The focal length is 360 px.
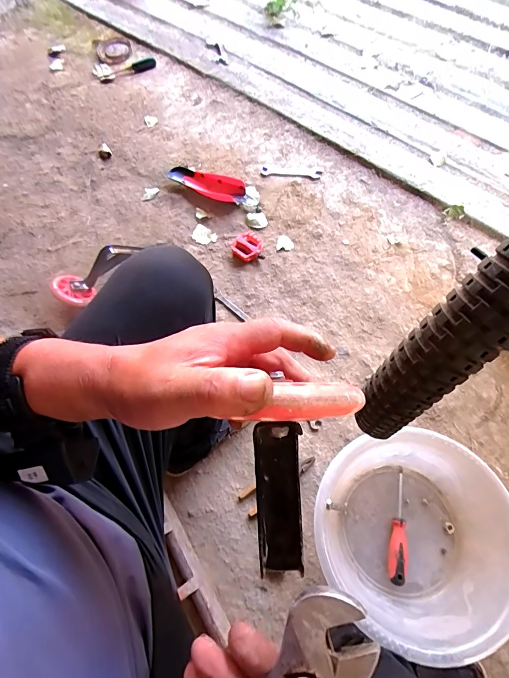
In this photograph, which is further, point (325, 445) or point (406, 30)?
point (406, 30)

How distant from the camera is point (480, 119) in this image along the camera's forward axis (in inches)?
42.82

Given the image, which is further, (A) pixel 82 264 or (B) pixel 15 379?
(A) pixel 82 264

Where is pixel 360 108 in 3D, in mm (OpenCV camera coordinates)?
(325, -711, 1104)

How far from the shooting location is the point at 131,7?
52.47 inches

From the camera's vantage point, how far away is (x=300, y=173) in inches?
41.53

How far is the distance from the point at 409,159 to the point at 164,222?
725mm

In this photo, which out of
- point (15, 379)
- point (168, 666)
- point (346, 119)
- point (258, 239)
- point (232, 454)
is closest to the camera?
point (15, 379)

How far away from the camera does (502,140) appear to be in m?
1.055

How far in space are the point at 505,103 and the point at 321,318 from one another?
92.4 cm

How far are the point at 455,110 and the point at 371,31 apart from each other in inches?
17.59

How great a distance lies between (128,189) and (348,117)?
0.696 m

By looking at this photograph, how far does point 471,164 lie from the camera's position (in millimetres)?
1020

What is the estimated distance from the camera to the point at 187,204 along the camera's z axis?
1042 millimetres

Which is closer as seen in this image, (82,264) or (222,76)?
(82,264)

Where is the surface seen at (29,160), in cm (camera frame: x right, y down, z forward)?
(-73.6, -58.6, 117.7)

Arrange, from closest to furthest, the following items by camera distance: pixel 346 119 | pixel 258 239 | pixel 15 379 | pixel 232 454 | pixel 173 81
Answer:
pixel 15 379, pixel 232 454, pixel 258 239, pixel 346 119, pixel 173 81

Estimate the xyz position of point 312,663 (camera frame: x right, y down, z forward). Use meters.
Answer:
(0.028, 0.155, 0.171)

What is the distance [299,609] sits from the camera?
17.8 cm

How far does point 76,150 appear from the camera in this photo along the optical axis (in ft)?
3.887

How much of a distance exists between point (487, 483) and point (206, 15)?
166.5 cm

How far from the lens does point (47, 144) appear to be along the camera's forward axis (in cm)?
121.2

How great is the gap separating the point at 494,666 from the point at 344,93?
143.2cm
